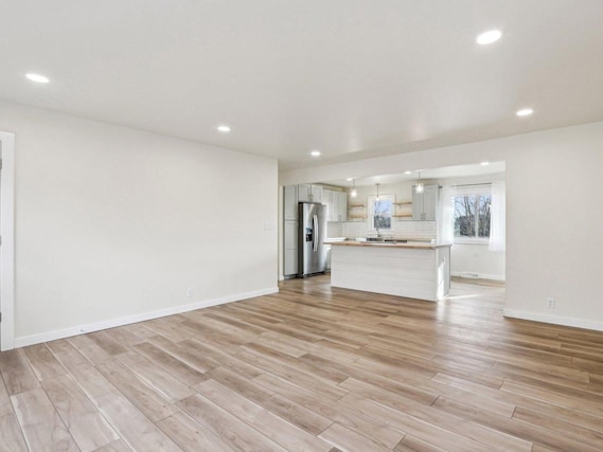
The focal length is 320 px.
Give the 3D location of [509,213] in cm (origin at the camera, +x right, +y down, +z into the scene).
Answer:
(285, -17, 429)

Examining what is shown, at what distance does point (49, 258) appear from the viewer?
3.58m

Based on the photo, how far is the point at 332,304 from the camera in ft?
16.7

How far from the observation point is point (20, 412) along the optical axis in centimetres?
219

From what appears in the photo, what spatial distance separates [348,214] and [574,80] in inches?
285

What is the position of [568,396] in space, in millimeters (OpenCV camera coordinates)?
(1911, 1220, 2217)

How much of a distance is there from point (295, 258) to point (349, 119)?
175 inches

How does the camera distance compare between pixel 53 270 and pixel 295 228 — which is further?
pixel 295 228

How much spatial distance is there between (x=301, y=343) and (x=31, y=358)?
8.31 feet

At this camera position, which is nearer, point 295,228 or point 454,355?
point 454,355

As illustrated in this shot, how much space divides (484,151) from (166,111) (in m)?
4.22

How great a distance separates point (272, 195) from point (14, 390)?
4.26 metres

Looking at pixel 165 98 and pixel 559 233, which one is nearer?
pixel 165 98

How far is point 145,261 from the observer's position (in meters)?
4.33

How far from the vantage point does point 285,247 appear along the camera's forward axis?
7402mm

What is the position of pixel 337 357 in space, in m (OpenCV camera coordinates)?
(0.34, 1.23, 2.99)

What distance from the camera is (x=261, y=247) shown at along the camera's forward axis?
19.0ft

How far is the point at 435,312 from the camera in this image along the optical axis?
4522mm

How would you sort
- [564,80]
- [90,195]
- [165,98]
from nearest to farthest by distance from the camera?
1. [564,80]
2. [165,98]
3. [90,195]

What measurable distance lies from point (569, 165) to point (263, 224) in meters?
4.54

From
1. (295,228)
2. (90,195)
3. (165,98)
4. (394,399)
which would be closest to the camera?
(394,399)

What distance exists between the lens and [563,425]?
1.90 metres

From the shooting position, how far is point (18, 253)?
3393 millimetres
